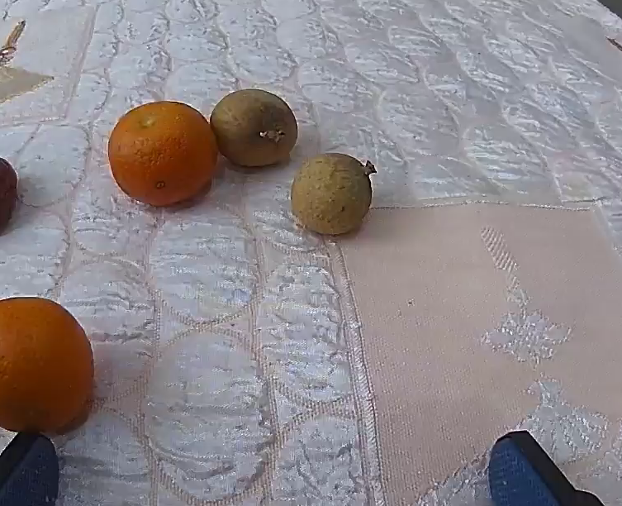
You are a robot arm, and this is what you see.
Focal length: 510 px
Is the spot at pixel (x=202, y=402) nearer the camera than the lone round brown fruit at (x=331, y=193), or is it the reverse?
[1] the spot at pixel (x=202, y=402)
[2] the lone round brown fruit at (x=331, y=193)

[1]

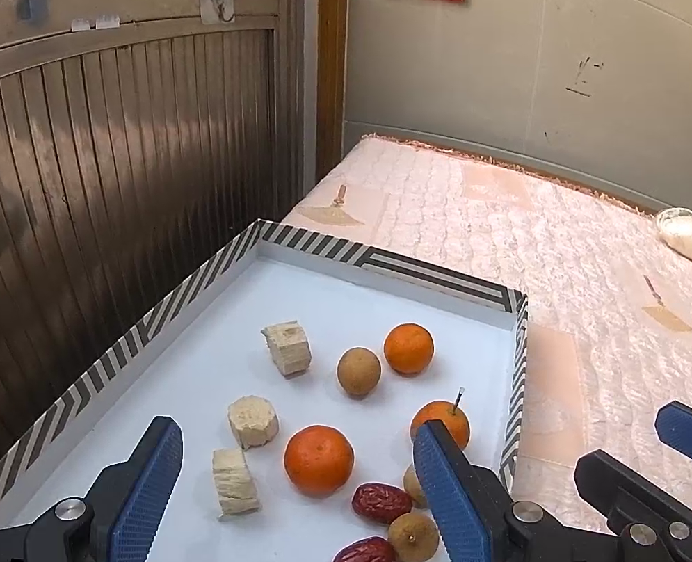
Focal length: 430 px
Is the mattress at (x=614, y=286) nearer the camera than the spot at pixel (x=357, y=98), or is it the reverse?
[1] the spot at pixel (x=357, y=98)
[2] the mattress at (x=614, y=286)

[2]

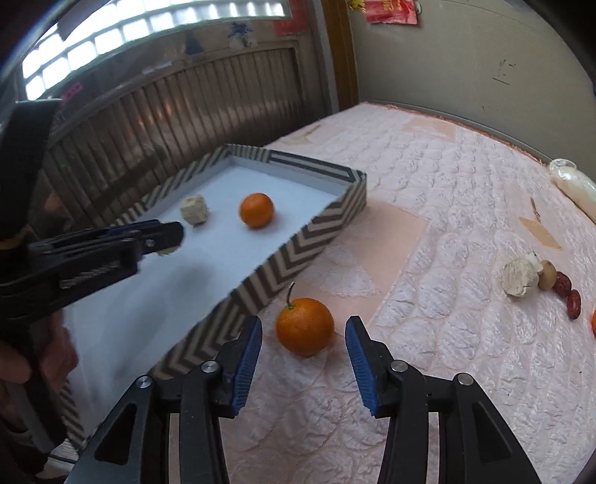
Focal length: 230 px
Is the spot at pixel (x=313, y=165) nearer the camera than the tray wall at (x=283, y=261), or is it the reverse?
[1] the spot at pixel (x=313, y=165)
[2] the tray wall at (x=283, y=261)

[2]

